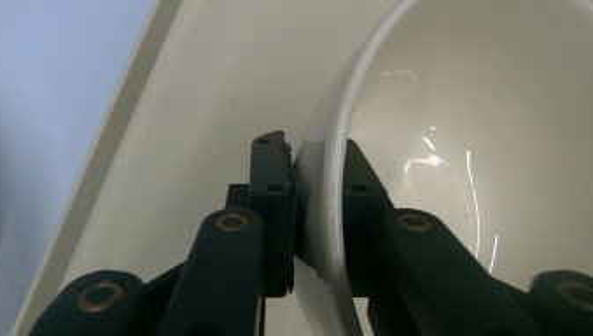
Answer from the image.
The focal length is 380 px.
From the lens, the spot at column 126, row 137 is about 18.5 cm away.
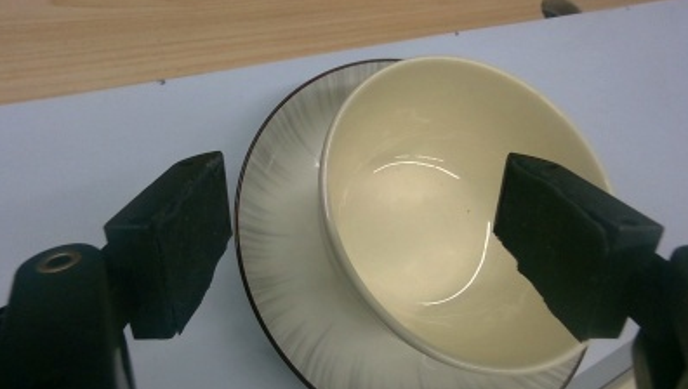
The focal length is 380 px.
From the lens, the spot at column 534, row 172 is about 9.4 cm away.
